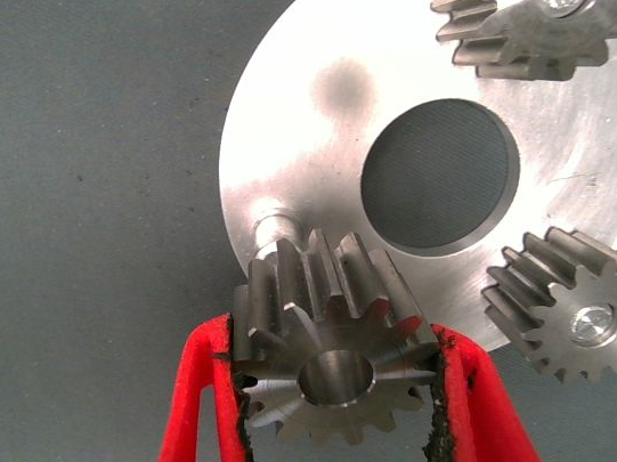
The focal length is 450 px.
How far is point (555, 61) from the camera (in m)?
0.103
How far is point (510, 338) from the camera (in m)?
0.143
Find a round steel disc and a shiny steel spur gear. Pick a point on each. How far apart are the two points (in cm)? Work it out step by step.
Round steel disc: at (352, 57), depth ≈ 12.7 cm
Shiny steel spur gear: at (563, 298), depth ≈ 12.8 cm
Offset across the image ≈ 9.3 cm
Depth offset = 12.8 - 12.7 = 0.1 cm
Straight-line distance = √(offset across the image² + depth offset²) = √(9.3² + 0.1²) = 9.3 cm
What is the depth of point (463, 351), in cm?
8.2
